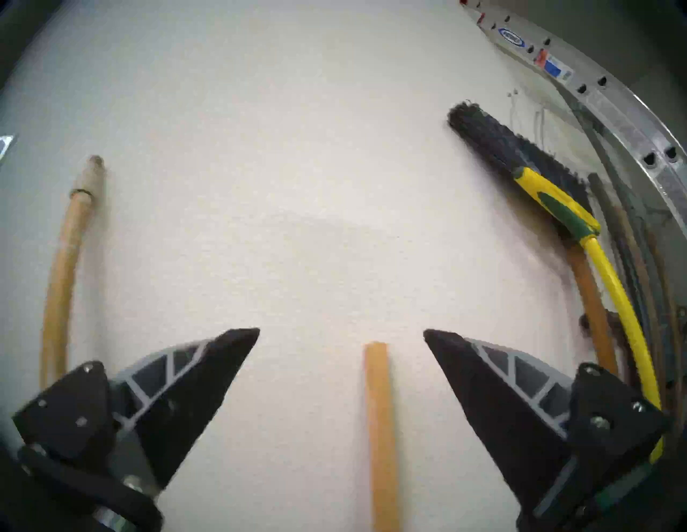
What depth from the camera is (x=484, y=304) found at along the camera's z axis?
34.7 centimetres

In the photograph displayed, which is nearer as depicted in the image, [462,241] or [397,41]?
[462,241]

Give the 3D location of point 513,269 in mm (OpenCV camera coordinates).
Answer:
(274, 9, 393)

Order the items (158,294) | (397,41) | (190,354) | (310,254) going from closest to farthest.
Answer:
1. (190,354)
2. (158,294)
3. (310,254)
4. (397,41)

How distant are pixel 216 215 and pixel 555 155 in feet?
2.72

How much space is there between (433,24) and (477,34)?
11.33 inches

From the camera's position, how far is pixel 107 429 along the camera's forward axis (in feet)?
0.14

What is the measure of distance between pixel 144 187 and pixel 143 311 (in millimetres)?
140

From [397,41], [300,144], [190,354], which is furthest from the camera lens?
[397,41]

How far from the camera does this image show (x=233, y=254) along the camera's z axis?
267 mm

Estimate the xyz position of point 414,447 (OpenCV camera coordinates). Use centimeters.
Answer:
(7.8, 19.5, 25.6)

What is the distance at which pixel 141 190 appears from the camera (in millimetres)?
260

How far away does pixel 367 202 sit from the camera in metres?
0.34

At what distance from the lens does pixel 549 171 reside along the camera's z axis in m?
0.44

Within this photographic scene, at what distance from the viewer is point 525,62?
87.3cm

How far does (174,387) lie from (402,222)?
1.062ft

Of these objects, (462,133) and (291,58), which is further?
(462,133)

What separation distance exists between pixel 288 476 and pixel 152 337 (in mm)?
177

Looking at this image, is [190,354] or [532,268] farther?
[532,268]

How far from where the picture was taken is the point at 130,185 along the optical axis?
0.26 metres

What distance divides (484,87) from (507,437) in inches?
32.12

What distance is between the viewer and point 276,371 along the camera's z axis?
23.9 cm

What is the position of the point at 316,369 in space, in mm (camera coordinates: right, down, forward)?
(-25, 103, 250)
